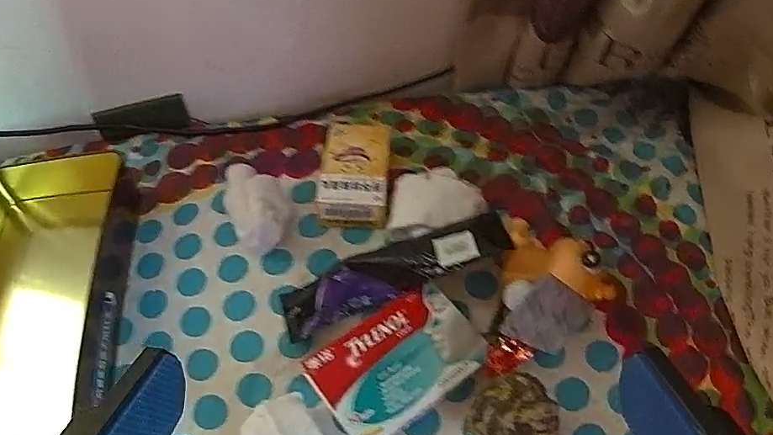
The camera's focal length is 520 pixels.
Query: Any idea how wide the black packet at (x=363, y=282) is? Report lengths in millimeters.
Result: 34 millimeters
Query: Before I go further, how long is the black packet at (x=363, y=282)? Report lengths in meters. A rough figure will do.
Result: 0.16 meters
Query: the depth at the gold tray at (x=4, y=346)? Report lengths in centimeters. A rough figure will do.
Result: 31 centimeters
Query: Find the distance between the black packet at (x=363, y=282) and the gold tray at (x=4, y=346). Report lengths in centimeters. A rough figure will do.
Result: 30 centimeters
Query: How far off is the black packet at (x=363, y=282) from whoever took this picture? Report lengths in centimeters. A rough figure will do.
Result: 33 centimeters
